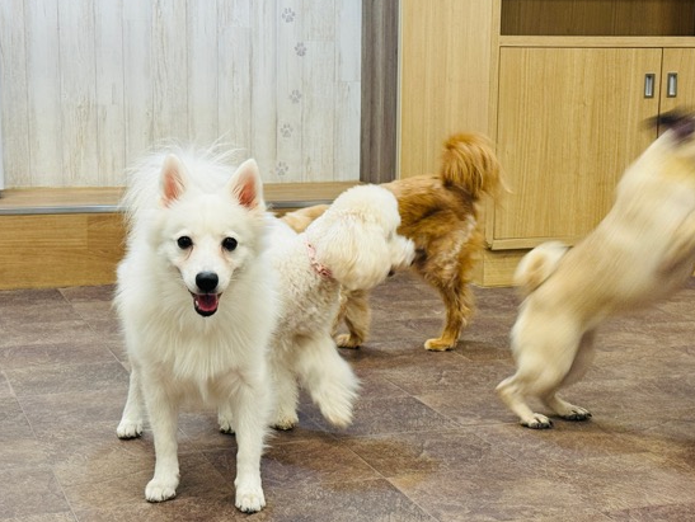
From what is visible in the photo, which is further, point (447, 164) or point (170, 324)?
point (447, 164)

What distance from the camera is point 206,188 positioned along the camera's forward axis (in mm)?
2351

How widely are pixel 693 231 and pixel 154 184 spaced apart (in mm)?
1237

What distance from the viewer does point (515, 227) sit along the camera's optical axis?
4758mm

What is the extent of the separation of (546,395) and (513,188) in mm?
1968

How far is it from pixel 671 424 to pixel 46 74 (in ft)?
11.7

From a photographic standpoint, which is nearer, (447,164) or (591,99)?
(447,164)

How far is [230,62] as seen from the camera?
555 centimetres

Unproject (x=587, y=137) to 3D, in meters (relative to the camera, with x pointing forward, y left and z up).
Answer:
(4.81, -1.06, 0.54)

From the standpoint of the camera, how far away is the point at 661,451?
271cm

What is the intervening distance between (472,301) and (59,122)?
2540 mm

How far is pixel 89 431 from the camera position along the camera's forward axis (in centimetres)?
284

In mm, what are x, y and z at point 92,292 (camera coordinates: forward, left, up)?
(4645, 1084, -135)

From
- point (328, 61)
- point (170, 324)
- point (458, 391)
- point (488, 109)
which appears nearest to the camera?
point (170, 324)

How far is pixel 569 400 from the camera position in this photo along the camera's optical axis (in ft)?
10.3

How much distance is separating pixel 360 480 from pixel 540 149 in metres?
2.59

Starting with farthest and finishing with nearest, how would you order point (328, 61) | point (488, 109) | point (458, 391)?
point (328, 61) → point (488, 109) → point (458, 391)

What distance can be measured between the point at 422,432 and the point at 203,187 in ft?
3.08

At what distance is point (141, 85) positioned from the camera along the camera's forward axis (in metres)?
5.44

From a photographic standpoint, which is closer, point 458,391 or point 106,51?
point 458,391

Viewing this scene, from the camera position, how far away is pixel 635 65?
4.79m

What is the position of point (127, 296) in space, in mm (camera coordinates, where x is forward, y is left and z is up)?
(2398, 482, -78)

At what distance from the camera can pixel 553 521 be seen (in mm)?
2264
